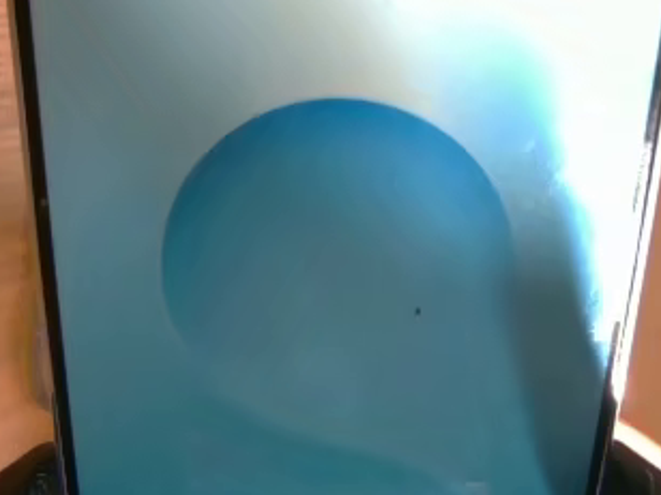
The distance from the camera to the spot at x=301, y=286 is 3.3 inches.
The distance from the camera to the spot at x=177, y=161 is 3.1 inches.
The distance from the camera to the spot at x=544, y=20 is 2.9 inches.
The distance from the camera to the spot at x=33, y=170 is 3.2 inches.
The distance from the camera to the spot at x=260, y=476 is 3.6 inches.
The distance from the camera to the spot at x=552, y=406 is 3.5 inches.
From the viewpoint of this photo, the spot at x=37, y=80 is 3.0 inches away.
